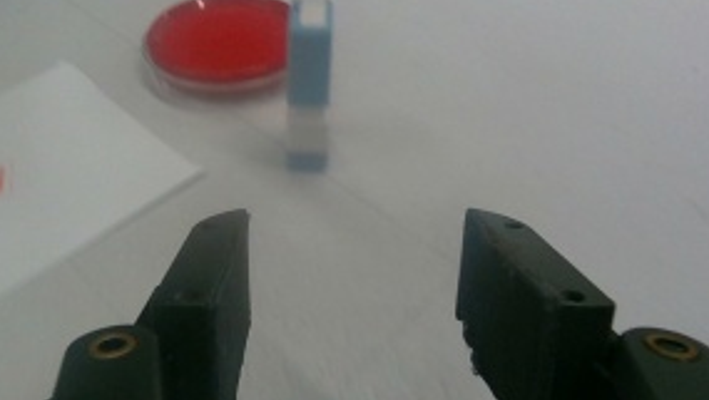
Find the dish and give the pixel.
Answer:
(217,40)

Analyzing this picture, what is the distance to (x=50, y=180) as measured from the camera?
0.199m

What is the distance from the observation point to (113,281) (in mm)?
169

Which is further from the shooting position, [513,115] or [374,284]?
[513,115]

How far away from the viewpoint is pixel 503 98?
0.250m

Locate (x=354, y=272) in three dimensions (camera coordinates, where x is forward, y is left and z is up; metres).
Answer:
(0.178, 0.000, -0.024)

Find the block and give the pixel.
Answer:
(309, 80)

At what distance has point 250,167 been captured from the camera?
21.0 cm

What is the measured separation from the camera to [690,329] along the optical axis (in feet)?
0.566

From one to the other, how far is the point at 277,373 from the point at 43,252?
3.68 inches

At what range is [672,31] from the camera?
0.299 metres

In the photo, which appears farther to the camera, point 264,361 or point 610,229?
point 610,229

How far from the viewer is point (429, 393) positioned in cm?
15.1

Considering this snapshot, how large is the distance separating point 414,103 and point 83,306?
0.158 m

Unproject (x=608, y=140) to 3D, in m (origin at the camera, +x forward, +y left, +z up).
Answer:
(0.233, -0.104, 0.024)

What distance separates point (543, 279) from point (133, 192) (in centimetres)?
16.3

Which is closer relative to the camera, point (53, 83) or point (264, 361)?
point (264, 361)

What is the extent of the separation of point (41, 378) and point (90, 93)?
0.460ft

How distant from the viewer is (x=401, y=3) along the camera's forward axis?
0.308 m
